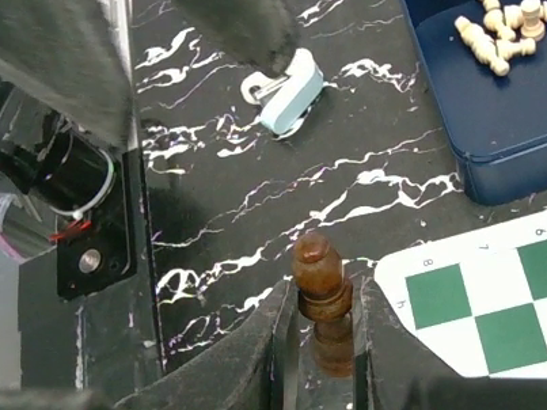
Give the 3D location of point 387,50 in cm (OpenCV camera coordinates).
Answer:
(9.4, -12.6, 47.9)

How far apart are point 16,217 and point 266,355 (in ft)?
1.75

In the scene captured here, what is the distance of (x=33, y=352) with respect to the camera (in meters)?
0.49

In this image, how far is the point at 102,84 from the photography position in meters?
0.10

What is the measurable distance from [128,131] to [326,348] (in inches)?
2.85

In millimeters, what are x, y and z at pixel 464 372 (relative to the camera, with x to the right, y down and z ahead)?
(114, 100, 334)

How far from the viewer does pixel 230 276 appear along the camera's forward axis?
44.2cm

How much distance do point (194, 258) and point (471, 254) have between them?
21.1 cm

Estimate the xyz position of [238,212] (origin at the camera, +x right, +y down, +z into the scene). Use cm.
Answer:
(-2.6, 0.6, 46.7)

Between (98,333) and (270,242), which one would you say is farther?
(98,333)

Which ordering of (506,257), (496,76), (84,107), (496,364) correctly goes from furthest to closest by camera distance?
(496,76)
(506,257)
(496,364)
(84,107)

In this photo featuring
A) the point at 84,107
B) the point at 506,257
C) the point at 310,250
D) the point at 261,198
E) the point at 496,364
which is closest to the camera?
the point at 84,107

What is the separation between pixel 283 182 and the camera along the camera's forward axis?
461 millimetres

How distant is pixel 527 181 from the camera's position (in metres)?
0.35

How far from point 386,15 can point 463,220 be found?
0.21m

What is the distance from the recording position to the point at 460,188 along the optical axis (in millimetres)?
392

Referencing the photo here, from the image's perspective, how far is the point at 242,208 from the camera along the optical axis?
18.38 inches

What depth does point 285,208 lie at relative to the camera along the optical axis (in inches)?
17.66

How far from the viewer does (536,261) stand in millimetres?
345

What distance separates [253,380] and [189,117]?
47.5 cm

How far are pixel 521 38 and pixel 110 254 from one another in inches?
14.33

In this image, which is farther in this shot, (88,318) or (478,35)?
(88,318)

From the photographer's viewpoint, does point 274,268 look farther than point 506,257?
Yes
